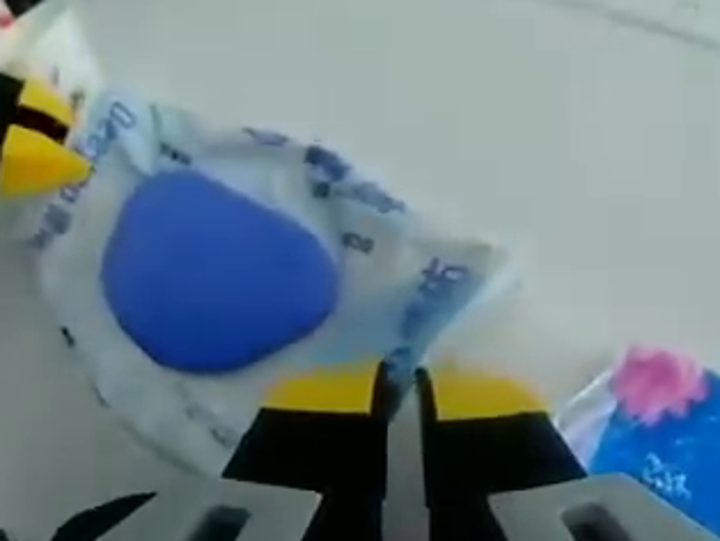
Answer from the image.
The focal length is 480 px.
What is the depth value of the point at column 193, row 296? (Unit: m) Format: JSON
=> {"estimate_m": 0.174}
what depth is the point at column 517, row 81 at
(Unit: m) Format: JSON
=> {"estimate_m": 0.209}
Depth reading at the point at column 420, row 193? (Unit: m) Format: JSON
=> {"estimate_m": 0.191}
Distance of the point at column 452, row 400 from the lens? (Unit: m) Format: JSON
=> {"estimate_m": 0.096}
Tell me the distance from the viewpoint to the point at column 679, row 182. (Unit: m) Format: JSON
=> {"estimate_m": 0.162}
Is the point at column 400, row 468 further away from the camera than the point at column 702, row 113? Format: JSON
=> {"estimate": false}
